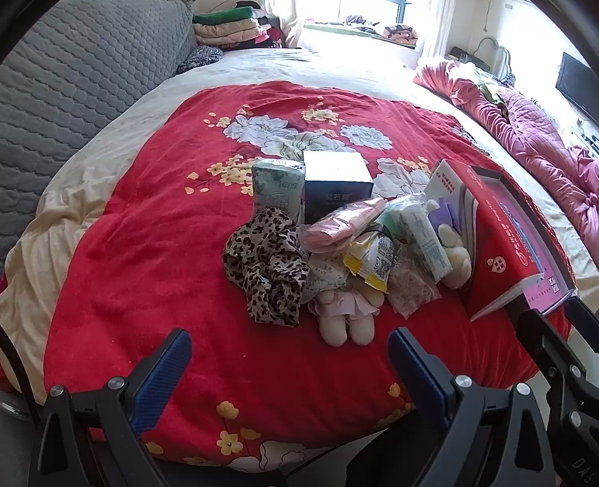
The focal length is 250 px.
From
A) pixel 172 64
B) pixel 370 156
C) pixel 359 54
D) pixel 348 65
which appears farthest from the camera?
pixel 359 54

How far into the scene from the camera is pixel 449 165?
24.9 centimetres

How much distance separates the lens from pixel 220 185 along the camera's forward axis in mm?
309

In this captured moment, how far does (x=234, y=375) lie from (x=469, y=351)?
0.788ft

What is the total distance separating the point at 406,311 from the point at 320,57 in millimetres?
1500

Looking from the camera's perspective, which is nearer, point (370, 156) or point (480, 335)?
point (480, 335)

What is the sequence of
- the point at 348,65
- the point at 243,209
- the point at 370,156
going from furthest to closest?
the point at 348,65 → the point at 370,156 → the point at 243,209

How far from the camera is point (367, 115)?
0.529 meters

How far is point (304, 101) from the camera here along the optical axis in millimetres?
520

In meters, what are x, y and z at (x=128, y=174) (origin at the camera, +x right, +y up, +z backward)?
(-0.277, 0.118, -0.319)

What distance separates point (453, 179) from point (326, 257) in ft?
0.614

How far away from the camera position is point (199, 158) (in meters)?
0.352

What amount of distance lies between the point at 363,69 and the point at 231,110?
0.936m

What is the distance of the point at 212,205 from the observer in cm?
28.1

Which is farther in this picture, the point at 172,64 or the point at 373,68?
the point at 373,68

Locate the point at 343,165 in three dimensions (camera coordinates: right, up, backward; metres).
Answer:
(0.050, 0.088, -0.266)

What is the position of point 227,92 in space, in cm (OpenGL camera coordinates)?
(-18.4, 39.9, -53.4)

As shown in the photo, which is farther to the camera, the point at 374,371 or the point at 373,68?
the point at 373,68

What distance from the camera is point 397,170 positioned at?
36.2 cm

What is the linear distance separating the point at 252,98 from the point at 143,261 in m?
0.488

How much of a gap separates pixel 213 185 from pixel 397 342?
0.290 metres

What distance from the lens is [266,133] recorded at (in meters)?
0.432

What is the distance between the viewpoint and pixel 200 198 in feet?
0.942
